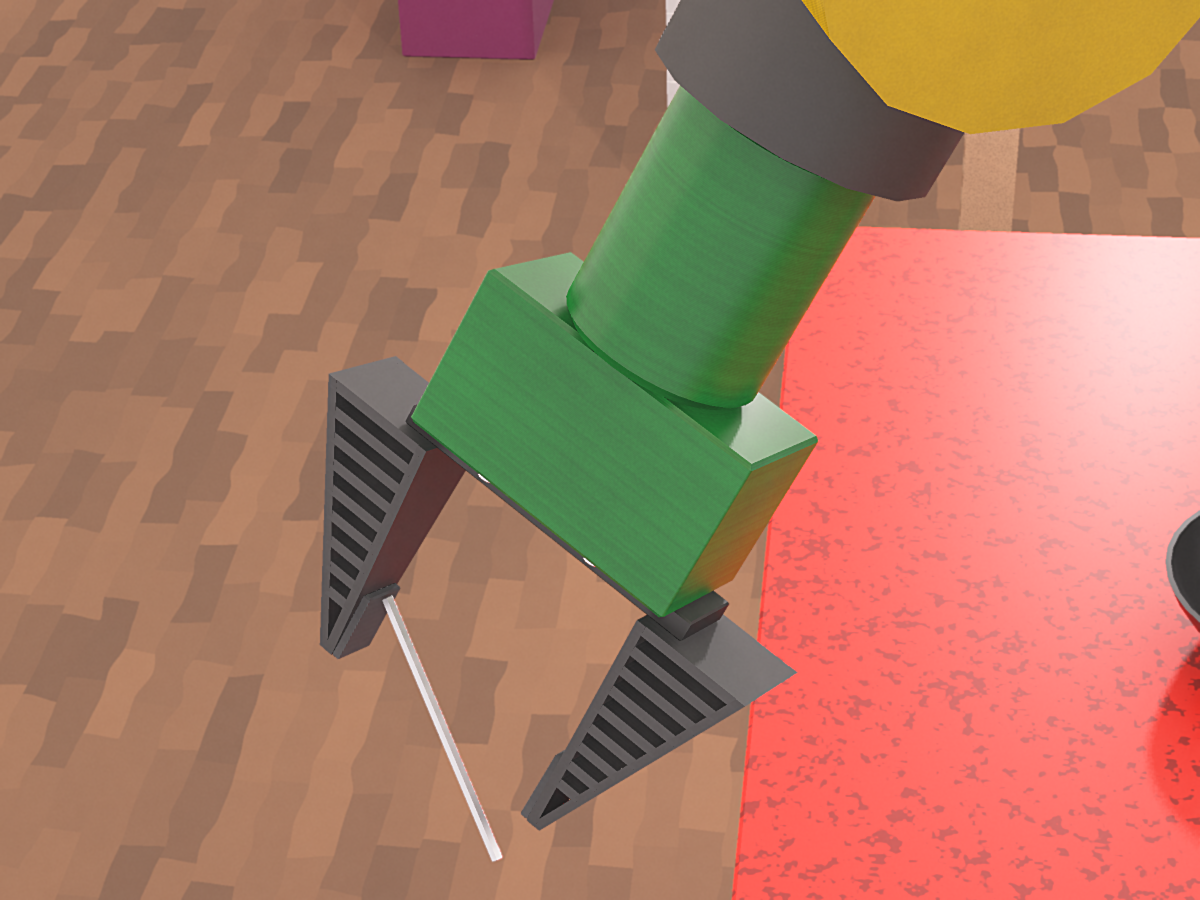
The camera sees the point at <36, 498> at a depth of 2.77 meters.
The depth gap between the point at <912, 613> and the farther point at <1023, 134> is 2.23 meters.
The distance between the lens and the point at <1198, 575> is 1.23 meters.
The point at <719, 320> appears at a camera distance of 0.53 meters.
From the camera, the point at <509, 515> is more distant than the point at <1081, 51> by 2.23 meters.
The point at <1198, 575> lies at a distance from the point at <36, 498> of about 1.83 meters.
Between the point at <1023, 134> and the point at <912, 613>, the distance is 2.34 meters.
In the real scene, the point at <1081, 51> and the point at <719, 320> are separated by 0.10 meters, point to point.
